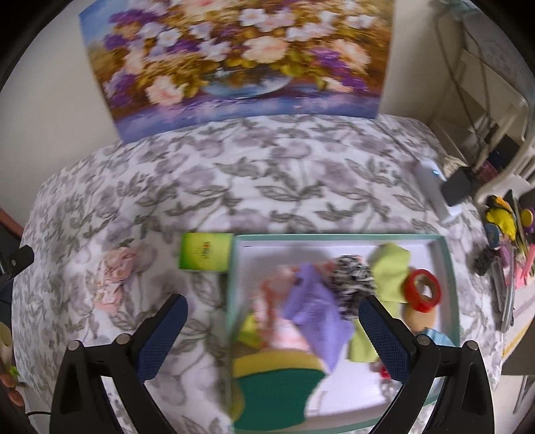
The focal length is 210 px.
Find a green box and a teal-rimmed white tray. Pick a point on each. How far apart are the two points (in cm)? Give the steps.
Green box: pixel (205, 251), depth ≈ 22.7 cm
Teal-rimmed white tray: pixel (446, 267), depth ≈ 21.0 cm
Difference in the image plane ≈ 32.7 cm
Depth difference = 22.7 − 21.0 = 1.7 cm
Total distance = √(difference in the image plane² + depth difference²) = √(32.7² + 1.7²) = 32.7 cm
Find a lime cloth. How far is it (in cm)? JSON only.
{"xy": [390, 270], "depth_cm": 21.8}
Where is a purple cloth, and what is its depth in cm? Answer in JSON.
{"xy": [314, 314], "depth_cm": 16.4}
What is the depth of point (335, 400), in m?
0.171
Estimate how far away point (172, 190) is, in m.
0.284
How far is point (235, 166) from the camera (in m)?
0.301
